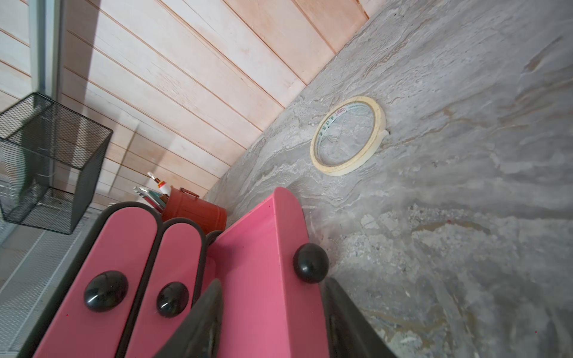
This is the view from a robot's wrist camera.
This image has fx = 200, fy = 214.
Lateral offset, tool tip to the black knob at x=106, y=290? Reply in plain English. To be in line with the black knob at x=106, y=290, the fingertips should slide 145 mm left.
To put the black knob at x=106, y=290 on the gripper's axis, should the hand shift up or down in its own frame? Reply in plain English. To aim directly at the black knob at x=106, y=290, the end effector must shift, in its own frame, down.
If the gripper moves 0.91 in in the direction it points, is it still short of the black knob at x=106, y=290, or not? Yes.
